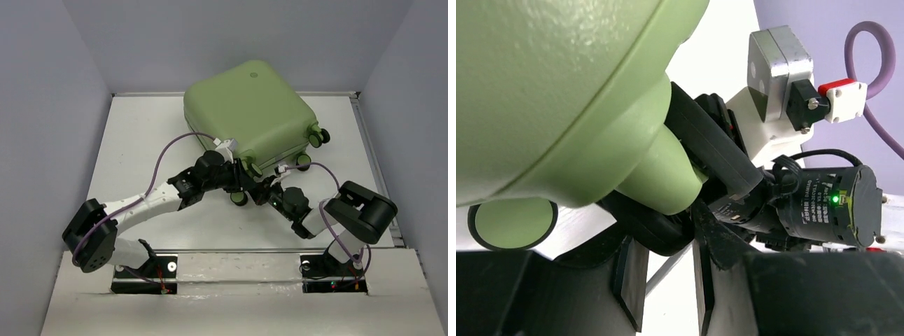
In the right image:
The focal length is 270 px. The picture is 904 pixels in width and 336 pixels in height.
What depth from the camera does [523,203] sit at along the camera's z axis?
232mm

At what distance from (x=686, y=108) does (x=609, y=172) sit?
0.164ft

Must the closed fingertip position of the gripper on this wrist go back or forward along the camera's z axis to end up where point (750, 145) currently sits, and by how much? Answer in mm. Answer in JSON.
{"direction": "forward", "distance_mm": 32}

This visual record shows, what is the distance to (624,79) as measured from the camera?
62 millimetres

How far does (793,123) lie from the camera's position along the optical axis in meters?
0.16

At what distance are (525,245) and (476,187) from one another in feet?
0.65

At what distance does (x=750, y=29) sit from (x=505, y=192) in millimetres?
552

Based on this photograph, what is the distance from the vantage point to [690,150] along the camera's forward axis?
124 mm

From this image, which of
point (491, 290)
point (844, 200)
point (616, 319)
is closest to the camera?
point (491, 290)

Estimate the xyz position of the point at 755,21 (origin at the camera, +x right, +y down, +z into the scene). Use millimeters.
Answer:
(142, -290, 526)

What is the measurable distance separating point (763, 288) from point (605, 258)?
0.05m

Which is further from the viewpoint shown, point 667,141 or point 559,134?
point 667,141

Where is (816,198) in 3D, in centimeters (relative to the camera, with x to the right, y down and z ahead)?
(9.4, 1.9, 19.0)

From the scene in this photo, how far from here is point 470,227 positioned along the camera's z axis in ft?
0.68

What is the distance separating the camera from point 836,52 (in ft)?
1.73

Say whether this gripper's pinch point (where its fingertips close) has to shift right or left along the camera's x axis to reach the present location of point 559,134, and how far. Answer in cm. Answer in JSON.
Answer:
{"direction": "left", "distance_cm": 2.2}

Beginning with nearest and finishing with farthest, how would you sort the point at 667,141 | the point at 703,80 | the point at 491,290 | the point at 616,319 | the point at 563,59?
the point at 491,290 < the point at 563,59 < the point at 616,319 < the point at 667,141 < the point at 703,80

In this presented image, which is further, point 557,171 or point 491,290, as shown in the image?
point 557,171

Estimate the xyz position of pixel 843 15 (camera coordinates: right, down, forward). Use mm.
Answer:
(293, -284, 491)

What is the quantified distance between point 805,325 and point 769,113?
150mm

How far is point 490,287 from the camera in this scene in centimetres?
3.1

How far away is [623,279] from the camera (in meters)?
0.08

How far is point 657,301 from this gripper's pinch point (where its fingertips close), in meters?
0.25

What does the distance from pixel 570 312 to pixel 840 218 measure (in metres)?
0.18

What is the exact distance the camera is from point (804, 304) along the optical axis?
30 millimetres

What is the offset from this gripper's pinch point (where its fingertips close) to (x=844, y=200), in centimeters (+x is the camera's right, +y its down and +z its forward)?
(11.2, 0.2, 2.9)
